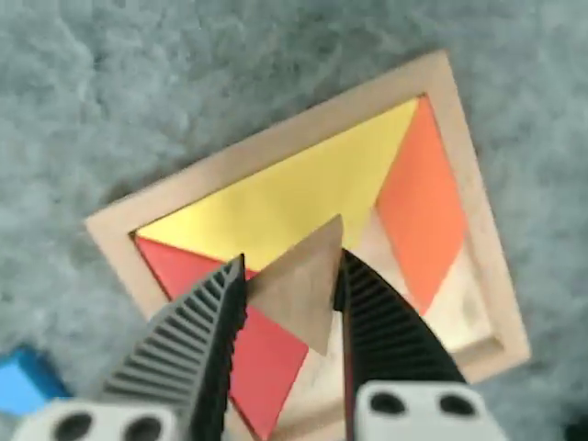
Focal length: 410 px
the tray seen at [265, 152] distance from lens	5 inches.
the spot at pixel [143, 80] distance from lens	5 inches.
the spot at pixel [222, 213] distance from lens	5 inches.
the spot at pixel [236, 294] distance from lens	4 inches.
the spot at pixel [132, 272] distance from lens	5 inches.
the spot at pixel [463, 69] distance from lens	5 inches.
